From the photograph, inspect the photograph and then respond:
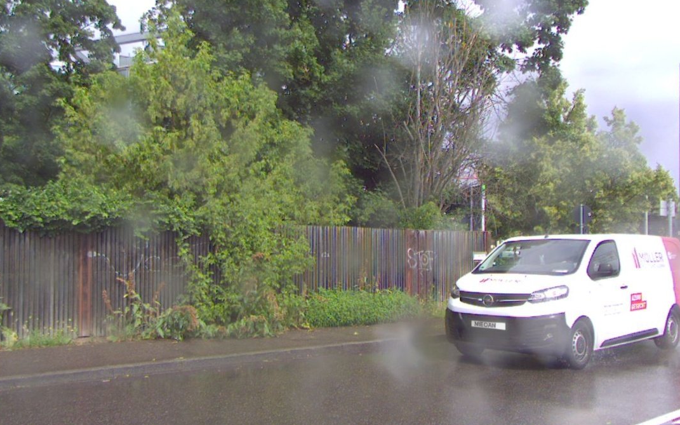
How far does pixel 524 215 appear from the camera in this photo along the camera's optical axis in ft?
145

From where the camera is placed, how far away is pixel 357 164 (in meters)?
18.7

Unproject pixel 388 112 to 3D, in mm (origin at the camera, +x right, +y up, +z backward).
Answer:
(1217, 2523, -16853)

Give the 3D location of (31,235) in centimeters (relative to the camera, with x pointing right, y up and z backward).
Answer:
(-491, -34, -944)

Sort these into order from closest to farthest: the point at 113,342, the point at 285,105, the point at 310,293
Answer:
1. the point at 113,342
2. the point at 310,293
3. the point at 285,105

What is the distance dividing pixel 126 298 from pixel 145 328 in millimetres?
611

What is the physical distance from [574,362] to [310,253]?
15.7ft

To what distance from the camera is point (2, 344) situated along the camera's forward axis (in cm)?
859

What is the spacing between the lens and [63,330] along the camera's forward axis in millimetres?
9580

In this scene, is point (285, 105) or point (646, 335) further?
point (285, 105)

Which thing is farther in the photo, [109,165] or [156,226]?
[109,165]

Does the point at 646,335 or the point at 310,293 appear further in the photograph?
the point at 310,293

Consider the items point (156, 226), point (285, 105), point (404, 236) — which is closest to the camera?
point (156, 226)

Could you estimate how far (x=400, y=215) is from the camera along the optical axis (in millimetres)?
16822

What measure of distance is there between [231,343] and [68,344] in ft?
8.97

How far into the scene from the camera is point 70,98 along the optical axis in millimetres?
13144

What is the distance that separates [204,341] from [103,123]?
528cm

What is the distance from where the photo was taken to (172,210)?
10.9m

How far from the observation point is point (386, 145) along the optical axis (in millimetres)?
18542

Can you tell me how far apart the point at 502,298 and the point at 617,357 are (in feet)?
6.12

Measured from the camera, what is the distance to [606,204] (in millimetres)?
34309

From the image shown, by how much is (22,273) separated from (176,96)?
5.40 m

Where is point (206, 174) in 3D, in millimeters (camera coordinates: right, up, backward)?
(-2827, 782, -13005)
